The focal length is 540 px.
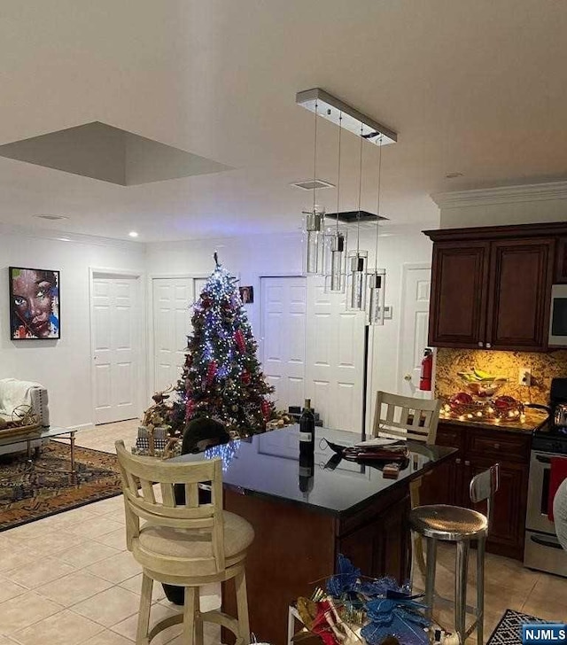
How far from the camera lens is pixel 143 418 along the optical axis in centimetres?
620

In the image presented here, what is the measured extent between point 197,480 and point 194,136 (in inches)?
74.3

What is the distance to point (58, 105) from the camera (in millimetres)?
2541

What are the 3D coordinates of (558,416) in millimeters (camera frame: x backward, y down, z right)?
(-3664, 644, 1879)

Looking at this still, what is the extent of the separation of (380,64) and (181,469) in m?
1.70

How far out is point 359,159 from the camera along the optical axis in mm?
3391

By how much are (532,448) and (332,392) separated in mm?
3276

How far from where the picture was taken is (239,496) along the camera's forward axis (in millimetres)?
2611

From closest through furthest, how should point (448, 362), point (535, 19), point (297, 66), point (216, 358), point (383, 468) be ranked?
point (535, 19) → point (297, 66) → point (383, 468) → point (448, 362) → point (216, 358)

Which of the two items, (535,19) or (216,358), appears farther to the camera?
(216,358)

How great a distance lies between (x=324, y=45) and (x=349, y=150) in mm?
1288

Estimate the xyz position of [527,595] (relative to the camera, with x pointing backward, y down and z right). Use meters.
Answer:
(-3.21, 1.63, 1.46)

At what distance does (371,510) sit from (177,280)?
597 cm

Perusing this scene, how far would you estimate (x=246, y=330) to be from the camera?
228 inches

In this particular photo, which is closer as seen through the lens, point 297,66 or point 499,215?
point 297,66

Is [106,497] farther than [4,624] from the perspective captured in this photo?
Yes

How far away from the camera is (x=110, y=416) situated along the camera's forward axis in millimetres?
7758

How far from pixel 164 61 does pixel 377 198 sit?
2.86 meters

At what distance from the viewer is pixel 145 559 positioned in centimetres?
212

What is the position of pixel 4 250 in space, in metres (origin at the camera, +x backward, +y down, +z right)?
(-6.43, -0.87, -3.34)

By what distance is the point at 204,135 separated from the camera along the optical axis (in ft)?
9.59

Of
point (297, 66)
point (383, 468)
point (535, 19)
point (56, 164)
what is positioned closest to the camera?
point (535, 19)

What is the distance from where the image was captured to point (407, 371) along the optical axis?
6.06 metres
